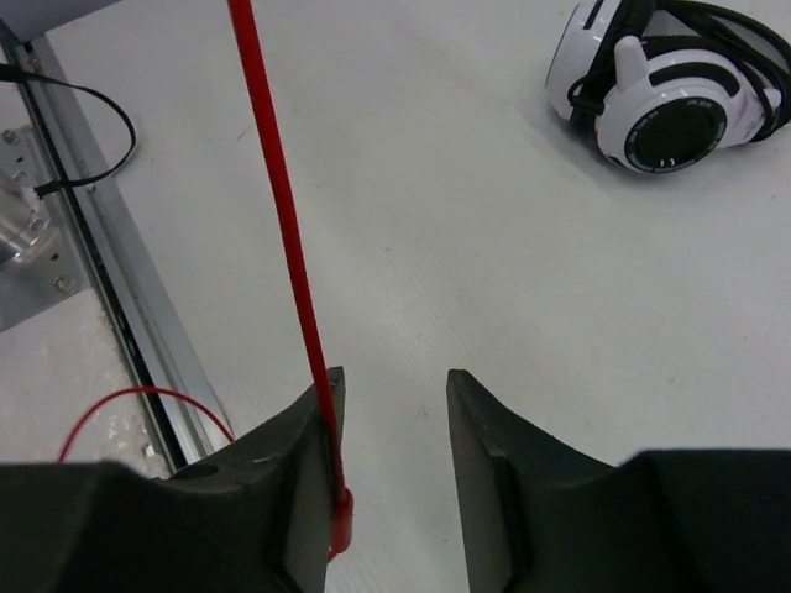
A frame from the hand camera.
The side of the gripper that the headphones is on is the right.
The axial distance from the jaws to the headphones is 23 cm.
